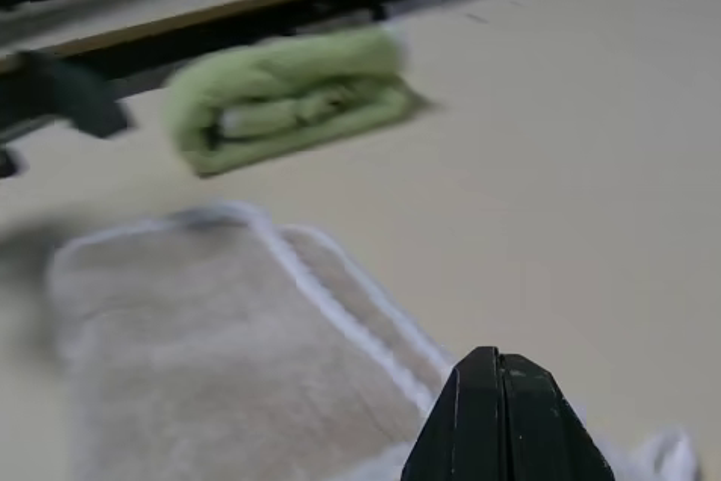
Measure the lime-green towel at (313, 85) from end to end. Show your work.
Real span ≈ 16.6 cm
Endpoints: (169, 127), (401, 60)
Span in pixels = √((401 − 169)² + (127 − 60)²) = 241 px
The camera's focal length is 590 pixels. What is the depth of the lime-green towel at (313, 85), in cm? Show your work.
Depth = focal length × real span ÷ span in pixels = 590 × 16.6 ÷ 241 = 40.6 cm
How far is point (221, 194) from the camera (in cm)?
38.7
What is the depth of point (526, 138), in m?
0.392
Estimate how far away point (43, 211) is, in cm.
41.6
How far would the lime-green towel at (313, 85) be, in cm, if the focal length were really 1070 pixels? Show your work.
Depth = focal length × real span ÷ span in pixels = 1070 × 16.6 ÷ 241 = 73.7 cm
